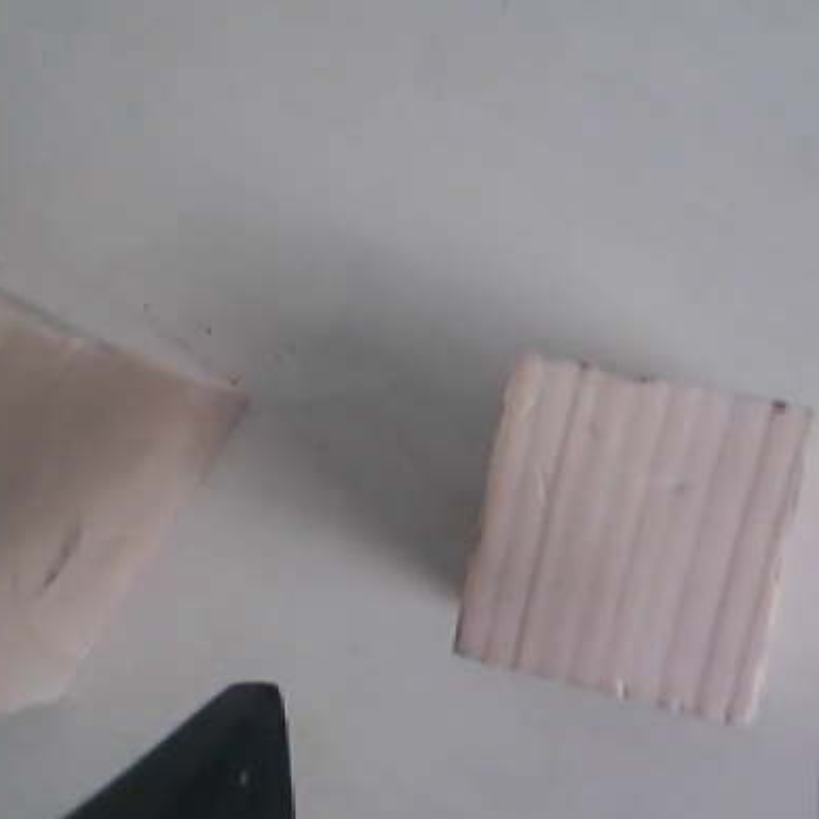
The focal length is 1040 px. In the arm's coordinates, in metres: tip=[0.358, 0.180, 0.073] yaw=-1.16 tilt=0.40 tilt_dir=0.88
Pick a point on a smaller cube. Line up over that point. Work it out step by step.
Smaller cube: pixel (638, 535)
Going straight down, the gripper lands at: (601, 684)
Offset right in the picture ≈ 0.006 m
Offset up in the picture ≈ 0.024 m
Picture right, in the arm's axes = (cos(yaw), sin(yaw)) = (cos(-1.16), sin(-1.16)) = (0.399, -0.917)
Picture up, in the arm's axes = (-sin(yaw), cos(yaw)) = (0.917, 0.399)
Move = offset right · picture right + offset up · picture up = 0.006 · (0.399, -0.917) + 0.024 · (0.917, 0.399) = (0.024, 0.004) m
New position = tip + move = (0.358, 0.180) + (0.024, 0.004) = (0.382, 0.184) m
Length of the move = √(0.024² + 0.004²) = 0.024 m
Lined up already (within 0.02 m)? 0.024 ≥ 0.02, so no
